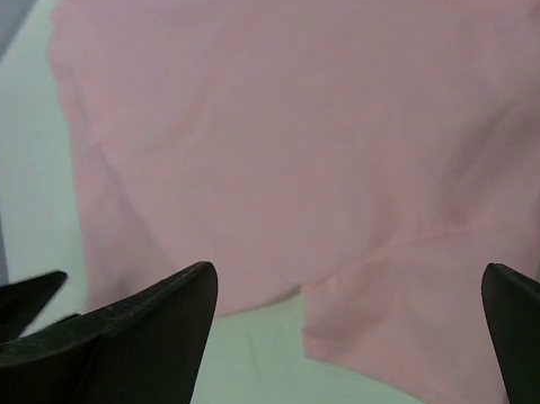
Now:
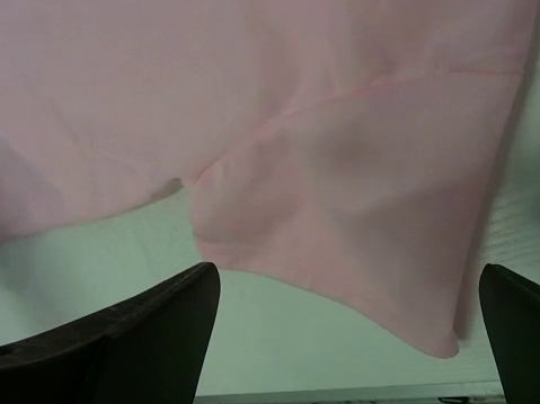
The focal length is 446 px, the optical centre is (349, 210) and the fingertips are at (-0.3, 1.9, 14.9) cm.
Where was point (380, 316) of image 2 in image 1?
out of view
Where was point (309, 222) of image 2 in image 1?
[395, 326]
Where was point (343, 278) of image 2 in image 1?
[416, 373]
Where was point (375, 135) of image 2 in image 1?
[450, 266]
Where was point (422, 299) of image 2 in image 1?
[478, 391]
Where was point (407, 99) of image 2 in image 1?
[473, 243]
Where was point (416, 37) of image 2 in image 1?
[481, 204]
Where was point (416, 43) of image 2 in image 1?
[481, 208]
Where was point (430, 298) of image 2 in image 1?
[484, 390]
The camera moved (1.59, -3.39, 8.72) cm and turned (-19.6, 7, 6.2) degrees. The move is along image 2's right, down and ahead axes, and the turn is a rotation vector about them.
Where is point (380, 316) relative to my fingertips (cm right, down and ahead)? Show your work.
Same point in image 1: out of view, so can't triangulate
Depth by eye: about 21.6 cm
Right of the camera = (x - centre x) * depth / focal length = (380 - 349) * 21.6 / 446 = 1.5 cm
Down from the camera = (y - centre y) * depth / focal length = (316 - 210) * 21.6 / 446 = 5.1 cm
Offset = (right, down, depth) - fingertips = (1.5, 5.1, 21.6) - (-0.3, 1.9, 14.9) = (1.8, 3.2, 6.7) cm
Between the fingers? no
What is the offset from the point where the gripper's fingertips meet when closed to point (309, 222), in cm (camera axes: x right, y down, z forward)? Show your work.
Same point in image 1: (395, 326)
Lens distortion: small
Without the rotation = (395, 326) rotated by (19.6, -7, -6.2) degrees = (343, 168)
Disparity in y = 168 - 222 = -54 px
Pixels from centre = 168 - 210 = -42 px
Depth = (focal length * move down - pixels from centre * move ahead) / disparity = (446 * (-3.39) - (-42) * 8.72) / (-54) = (-1511.94 - (-366.24)) / (-54) = -1145.7 / (-54) = 21.2 cm
Right of the camera = (x - centre x) * depth / focal length = (309 - 349) * 21.2 / 446 = -1.9 cm
Down from the camera = (y - centre y) * depth / focal length = (222 - 210) * 21.2 / 446 = 0.6 cm
Offset = (right, down, depth) - fingertips = (-1.9, 0.6, 21.2) - (-0.3, 1.9, 14.9) = (-1.6, -1.3, 6.3) cm
Between the fingers? no
